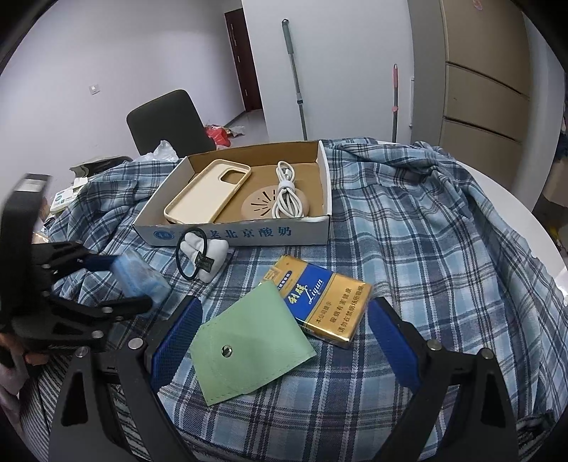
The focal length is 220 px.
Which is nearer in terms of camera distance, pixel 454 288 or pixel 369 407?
pixel 369 407

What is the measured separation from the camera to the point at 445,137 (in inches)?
26.23

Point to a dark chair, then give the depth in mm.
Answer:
(167, 121), 849 mm

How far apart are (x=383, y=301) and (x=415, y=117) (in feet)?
4.439

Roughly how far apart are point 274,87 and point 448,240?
131.8 cm

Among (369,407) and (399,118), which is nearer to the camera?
(369,407)

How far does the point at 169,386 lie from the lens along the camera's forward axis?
13.4 centimetres

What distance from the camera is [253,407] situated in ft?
0.404

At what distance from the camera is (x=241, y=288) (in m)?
0.202

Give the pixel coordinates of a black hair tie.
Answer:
[188, 252]

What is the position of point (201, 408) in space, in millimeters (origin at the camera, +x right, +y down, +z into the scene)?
(-63, 133, 121)

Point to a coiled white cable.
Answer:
(288, 194)

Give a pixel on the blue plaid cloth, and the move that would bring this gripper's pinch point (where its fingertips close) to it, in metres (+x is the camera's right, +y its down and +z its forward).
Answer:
(408, 249), offset (0.131, -0.024, 0.073)

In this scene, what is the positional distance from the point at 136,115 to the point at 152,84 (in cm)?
141.2

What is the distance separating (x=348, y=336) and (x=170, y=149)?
0.528 metres

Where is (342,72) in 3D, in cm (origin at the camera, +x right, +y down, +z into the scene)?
(34.1, -94.5, 95.1)

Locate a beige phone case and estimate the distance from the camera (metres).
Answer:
(209, 192), 0.301 metres

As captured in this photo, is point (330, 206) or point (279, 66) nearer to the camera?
point (330, 206)

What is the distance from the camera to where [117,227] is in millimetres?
309

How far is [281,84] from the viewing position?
108.1cm

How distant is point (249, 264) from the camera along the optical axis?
22.1 cm

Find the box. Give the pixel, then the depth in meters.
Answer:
(249, 233), 0.218 meters

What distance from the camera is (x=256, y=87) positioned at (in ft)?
10.788
